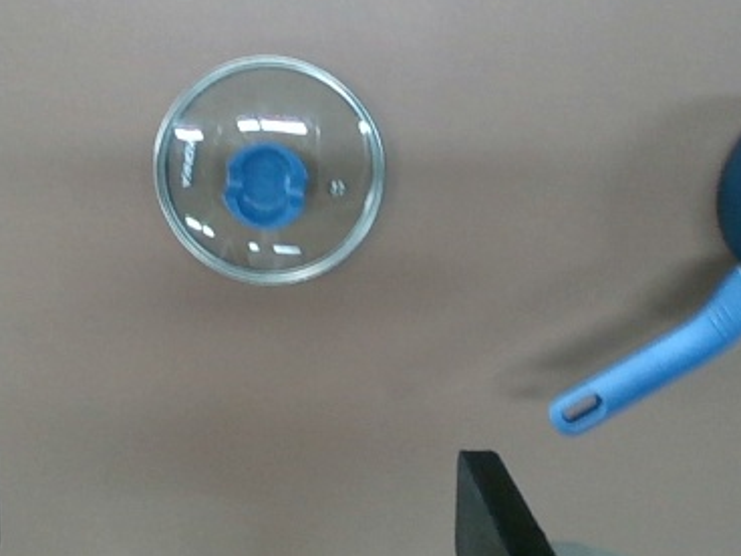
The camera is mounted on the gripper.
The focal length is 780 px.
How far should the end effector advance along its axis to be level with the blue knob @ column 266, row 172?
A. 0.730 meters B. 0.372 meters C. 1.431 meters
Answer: B
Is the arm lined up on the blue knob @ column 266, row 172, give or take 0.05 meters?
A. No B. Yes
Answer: B
